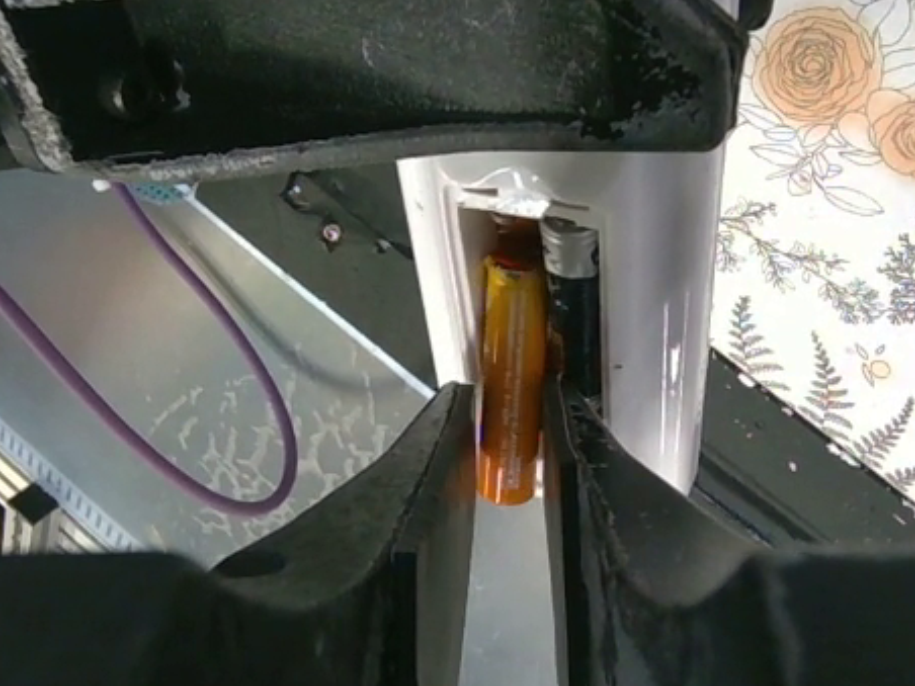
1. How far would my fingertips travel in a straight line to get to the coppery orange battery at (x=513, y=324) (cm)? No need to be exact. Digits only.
2
